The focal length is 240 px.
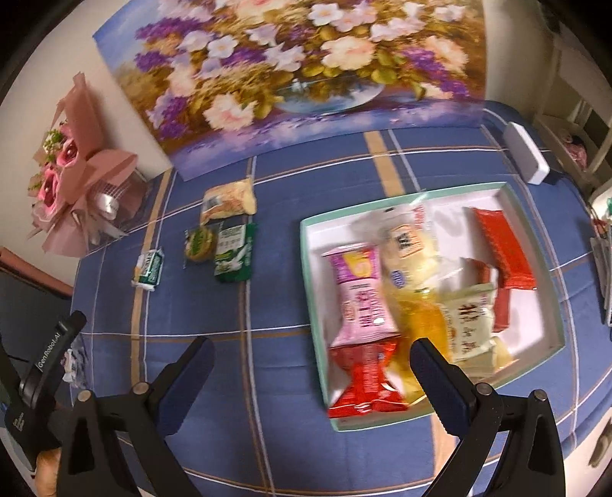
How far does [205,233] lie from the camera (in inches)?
12.20

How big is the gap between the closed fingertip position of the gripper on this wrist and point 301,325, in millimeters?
130

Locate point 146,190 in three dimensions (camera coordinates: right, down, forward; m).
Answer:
(-0.376, -0.180, 0.424)

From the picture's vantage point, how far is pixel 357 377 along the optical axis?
6.99 inches

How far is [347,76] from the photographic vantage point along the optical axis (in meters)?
0.25

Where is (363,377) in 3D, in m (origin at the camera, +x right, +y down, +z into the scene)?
(0.044, 0.090, 0.175)

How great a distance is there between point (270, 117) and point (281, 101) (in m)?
0.03

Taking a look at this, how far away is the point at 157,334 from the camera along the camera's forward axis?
0.30 metres

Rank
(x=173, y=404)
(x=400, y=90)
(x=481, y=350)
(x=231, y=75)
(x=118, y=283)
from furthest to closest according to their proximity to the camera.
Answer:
1. (x=118, y=283)
2. (x=400, y=90)
3. (x=231, y=75)
4. (x=481, y=350)
5. (x=173, y=404)

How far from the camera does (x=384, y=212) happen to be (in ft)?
0.79

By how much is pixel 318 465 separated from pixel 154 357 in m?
0.28

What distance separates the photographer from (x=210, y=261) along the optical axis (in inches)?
12.44

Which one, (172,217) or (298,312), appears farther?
(172,217)

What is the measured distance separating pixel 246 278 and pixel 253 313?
45 mm

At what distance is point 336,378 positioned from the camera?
0.22 metres

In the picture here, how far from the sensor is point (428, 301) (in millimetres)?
202

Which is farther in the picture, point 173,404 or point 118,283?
point 118,283

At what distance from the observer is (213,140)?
336 millimetres

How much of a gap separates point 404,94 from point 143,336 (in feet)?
1.86

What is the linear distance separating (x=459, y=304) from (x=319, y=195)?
22.2 centimetres

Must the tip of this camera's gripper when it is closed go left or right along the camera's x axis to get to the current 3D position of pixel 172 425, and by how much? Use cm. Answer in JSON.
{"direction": "left", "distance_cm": 4.9}

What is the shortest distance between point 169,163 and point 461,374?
0.60 meters

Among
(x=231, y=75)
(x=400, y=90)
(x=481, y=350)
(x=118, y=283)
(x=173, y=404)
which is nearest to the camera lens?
(x=173, y=404)

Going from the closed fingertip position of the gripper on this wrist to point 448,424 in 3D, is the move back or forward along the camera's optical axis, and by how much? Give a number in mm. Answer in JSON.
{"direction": "back", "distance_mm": 70}

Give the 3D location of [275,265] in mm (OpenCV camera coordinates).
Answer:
(-42, -4, 288)

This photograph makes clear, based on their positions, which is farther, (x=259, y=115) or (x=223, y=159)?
(x=223, y=159)

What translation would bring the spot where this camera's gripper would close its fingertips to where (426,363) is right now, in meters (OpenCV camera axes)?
(0.048, 0.003, -0.045)
